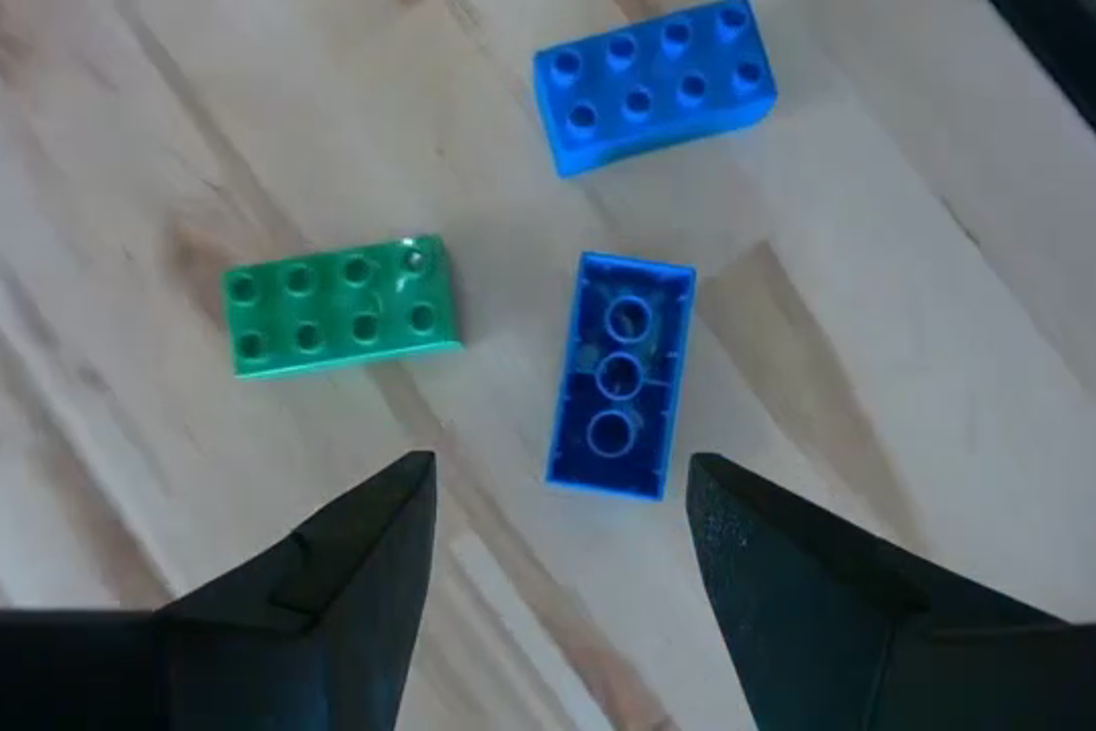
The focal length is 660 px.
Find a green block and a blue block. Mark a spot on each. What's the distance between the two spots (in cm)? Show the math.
Green block: pixel (354, 305), depth ~ 18.4 cm
Blue block: pixel (652, 84), depth ~ 18.6 cm
Gap across the image ~ 10.5 cm
Depth gap = 18.6 - 18.4 = 0.2 cm
Total distance = sqrt(gap across the image**2 + depth gap**2) = sqrt(10.5**2 + 0.2**2) = 10.5 cm
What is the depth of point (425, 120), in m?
0.207
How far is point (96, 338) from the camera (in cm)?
20.6
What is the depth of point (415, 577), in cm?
8.8
